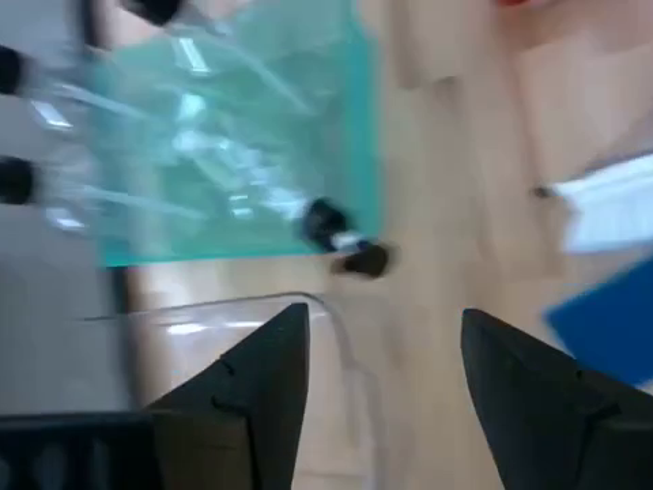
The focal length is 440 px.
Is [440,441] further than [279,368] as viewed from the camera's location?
Yes

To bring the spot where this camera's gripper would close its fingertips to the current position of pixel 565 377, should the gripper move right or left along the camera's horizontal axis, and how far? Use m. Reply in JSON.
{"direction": "right", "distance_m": 0.022}

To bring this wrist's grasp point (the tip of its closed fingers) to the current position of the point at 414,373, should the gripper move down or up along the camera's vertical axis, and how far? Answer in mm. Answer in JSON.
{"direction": "down", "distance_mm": 77}

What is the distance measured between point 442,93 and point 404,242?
114 millimetres

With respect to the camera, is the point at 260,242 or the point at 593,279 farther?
the point at 260,242

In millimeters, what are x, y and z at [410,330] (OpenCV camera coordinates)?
(64, 65, 331)

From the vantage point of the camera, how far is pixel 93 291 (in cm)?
50.4

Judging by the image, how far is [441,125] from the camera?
1.058 feet

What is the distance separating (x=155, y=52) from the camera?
409 mm

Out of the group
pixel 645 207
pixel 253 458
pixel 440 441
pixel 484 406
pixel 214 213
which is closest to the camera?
pixel 253 458

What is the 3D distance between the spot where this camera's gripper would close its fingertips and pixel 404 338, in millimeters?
235

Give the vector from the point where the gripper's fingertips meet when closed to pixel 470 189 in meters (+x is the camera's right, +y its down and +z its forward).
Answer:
(0.088, -0.060, 0.204)

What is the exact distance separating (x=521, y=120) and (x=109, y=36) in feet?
1.415

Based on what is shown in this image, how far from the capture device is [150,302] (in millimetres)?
452

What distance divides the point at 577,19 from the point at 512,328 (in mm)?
284

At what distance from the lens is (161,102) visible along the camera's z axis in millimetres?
407

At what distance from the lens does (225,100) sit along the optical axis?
16.18 inches

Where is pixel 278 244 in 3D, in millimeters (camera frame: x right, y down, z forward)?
(-41, -1, 384)

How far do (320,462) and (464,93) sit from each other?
0.313 metres

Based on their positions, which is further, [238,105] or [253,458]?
[238,105]

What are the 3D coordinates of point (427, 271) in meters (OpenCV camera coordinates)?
(0.076, 0.020, 0.326)

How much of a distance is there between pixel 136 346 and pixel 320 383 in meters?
0.211

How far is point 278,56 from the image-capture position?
38.4 centimetres

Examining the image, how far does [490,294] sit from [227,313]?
232mm

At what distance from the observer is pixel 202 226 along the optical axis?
16.57 inches

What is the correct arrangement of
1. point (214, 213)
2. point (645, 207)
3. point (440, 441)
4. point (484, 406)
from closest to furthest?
point (484, 406)
point (645, 207)
point (440, 441)
point (214, 213)

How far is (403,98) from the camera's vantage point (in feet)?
1.102
